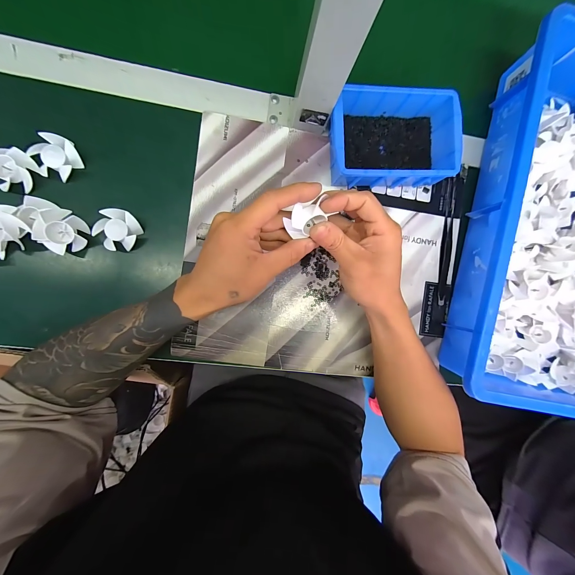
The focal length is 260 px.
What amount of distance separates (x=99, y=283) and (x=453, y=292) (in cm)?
44.2

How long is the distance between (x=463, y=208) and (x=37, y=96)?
1.749 ft

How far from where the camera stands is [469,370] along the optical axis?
0.281 meters

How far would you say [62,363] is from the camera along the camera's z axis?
9.32 inches

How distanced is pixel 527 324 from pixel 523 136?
227mm

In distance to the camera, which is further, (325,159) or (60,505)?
(325,159)

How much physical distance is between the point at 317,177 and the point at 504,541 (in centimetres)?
76.8

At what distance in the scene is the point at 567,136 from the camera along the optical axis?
0.318 metres

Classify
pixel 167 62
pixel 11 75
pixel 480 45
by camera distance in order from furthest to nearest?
pixel 167 62 → pixel 480 45 → pixel 11 75

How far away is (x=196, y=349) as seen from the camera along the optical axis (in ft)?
1.024

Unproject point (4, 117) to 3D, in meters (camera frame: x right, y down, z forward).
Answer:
(-0.312, -0.187, 0.289)

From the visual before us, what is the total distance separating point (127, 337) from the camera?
24.0 centimetres

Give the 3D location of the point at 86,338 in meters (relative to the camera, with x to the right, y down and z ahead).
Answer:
(-0.185, 0.047, 0.241)

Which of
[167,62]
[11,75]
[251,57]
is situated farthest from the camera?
[251,57]

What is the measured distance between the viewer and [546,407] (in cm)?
29.0

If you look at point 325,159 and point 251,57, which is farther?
point 251,57

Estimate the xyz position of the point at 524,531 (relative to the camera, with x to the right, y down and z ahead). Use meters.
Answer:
(0.428, 0.440, 0.473)

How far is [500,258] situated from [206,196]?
0.334 m

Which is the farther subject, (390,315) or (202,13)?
(202,13)

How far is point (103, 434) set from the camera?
30.0 cm

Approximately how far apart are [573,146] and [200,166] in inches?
17.87

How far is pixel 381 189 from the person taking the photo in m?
0.343

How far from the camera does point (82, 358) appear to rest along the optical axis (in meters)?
0.239
